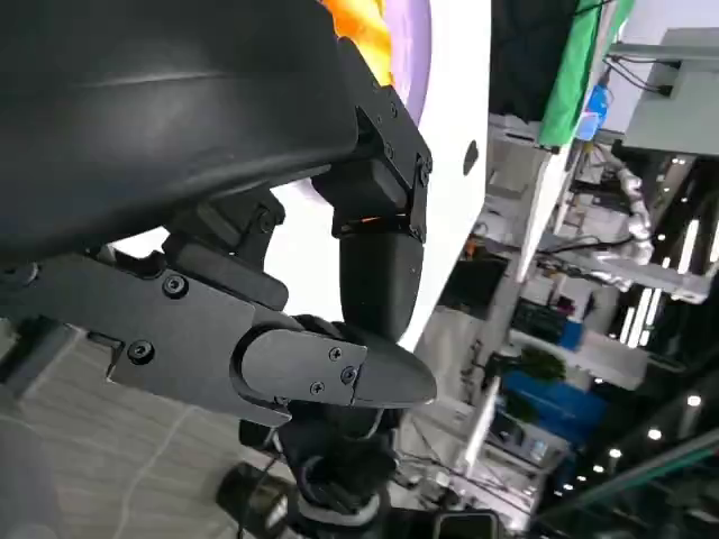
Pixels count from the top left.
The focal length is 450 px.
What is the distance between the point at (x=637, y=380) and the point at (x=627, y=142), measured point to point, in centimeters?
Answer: Around 390.1 centimeters.
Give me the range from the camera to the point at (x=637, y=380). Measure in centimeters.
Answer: Around 432.1 centimeters.
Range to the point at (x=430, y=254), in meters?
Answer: Around 0.686 meters.
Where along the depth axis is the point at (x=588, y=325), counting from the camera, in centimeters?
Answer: Around 459.8 centimeters.
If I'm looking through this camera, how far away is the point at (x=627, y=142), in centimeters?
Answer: Around 125.8 centimeters.
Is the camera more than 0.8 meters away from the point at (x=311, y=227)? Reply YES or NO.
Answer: NO.
